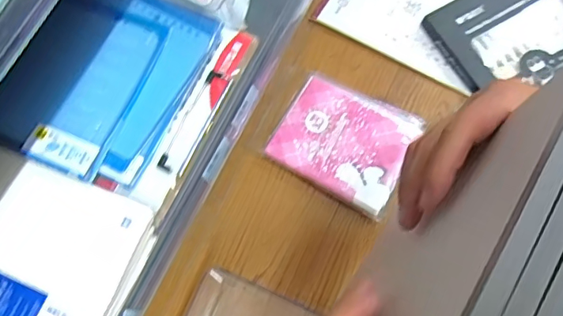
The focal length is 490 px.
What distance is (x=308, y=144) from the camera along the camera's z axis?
1.892 ft

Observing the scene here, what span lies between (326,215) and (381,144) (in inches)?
4.20

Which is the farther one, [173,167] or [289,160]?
[289,160]

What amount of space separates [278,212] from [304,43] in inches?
8.63

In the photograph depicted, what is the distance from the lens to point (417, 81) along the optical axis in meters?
0.620

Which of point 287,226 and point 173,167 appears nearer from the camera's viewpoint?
point 173,167

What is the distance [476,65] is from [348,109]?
0.170 metres

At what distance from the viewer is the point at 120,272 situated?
0.424 meters

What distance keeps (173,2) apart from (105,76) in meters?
0.109

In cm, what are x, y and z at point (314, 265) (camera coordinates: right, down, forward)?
(3.8, 12.6, 57.2)

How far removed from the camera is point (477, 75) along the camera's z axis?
1.976 feet

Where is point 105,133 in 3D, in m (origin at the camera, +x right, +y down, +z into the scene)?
(-0.164, -0.023, 0.454)

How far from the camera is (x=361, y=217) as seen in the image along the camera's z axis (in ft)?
1.862

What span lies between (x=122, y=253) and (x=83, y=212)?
0.177 ft

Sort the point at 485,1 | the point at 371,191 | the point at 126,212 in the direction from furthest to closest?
the point at 485,1 → the point at 371,191 → the point at 126,212

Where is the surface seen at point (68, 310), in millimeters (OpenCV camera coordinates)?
(-180, 129, 412)

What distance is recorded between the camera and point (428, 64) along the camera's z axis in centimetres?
61.8

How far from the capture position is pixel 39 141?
44.8cm

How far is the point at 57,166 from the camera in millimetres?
445

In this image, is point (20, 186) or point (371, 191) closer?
point (20, 186)

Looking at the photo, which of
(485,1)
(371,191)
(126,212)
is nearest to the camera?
(126,212)

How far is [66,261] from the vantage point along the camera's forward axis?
0.427 metres

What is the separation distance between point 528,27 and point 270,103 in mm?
336
